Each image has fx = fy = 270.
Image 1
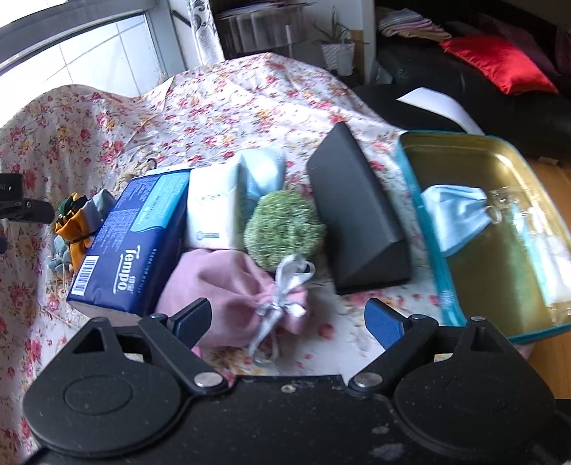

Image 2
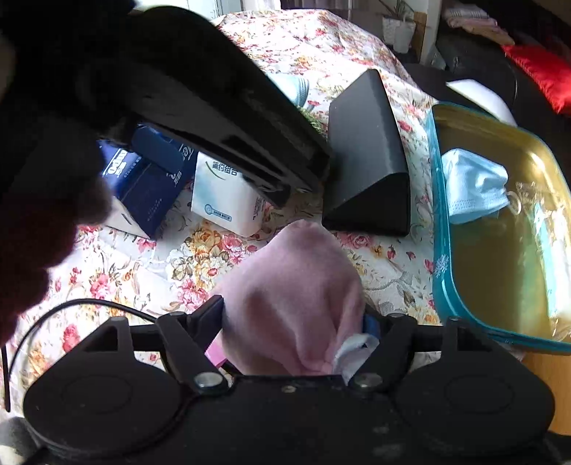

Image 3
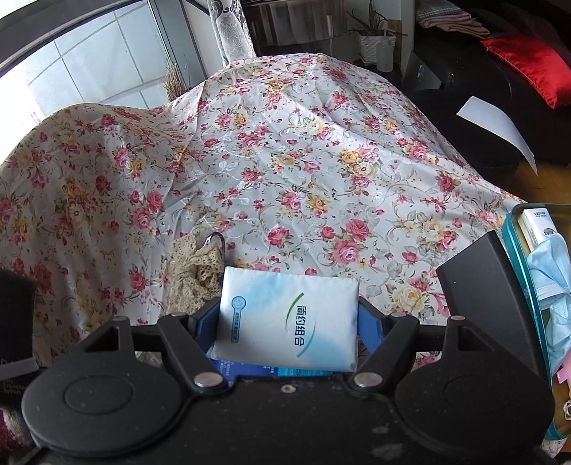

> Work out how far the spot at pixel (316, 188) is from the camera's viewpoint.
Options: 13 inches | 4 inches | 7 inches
13 inches
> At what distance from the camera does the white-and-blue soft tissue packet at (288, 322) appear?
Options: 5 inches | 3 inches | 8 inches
5 inches
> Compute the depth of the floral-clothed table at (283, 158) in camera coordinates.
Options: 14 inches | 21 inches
14 inches
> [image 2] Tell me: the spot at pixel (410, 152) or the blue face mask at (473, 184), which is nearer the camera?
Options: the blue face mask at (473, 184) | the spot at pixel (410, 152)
the blue face mask at (473, 184)
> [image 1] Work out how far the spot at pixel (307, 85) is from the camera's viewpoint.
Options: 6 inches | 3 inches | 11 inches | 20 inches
20 inches
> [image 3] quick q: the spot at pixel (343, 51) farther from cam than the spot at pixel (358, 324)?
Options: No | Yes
Yes
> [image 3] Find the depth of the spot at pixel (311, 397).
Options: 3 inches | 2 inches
2 inches
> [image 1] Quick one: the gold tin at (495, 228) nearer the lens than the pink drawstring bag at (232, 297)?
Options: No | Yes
No
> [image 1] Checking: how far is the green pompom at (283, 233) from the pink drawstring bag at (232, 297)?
2 inches
